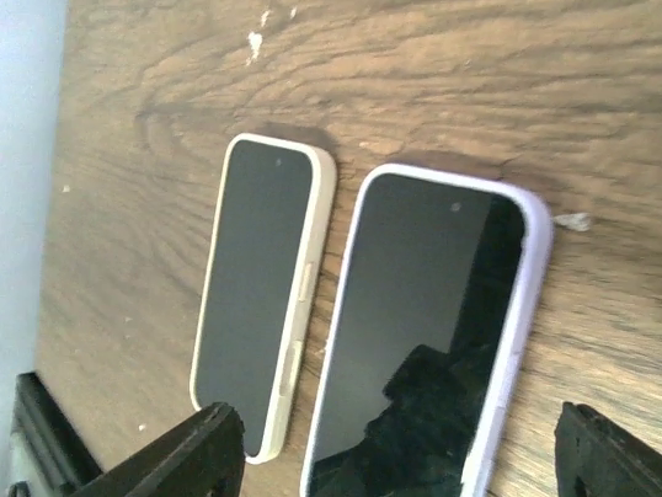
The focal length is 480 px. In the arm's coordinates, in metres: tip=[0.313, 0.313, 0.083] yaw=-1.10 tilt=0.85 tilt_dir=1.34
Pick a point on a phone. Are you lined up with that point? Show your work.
Phone: at (444, 266)
Spot straight below the gripper: (546, 384)
Gap right in the picture ≈ -0.028 m
Gap up in the picture ≈ 0.037 m
Picture right, in the arm's axes = (cos(yaw), sin(yaw)) = (cos(-1.10), sin(-1.10)) = (0.454, -0.891)
Picture up, in the arm's axes = (-sin(yaw), cos(yaw)) = (0.891, 0.454)
Move = gap right * picture right + gap up * picture up = -0.028 * (0.454, -0.891) + 0.037 * (0.891, 0.454) = (0.020, 0.042) m
New position = tip + move = (0.313, 0.313) + (0.020, 0.042) = (0.333, 0.355) m
Length of the move = sqrt(0.020^2 + 0.042^2) = 0.047 m
Lined up (within 0.02 m)? 0.047 >= 0.02, so no
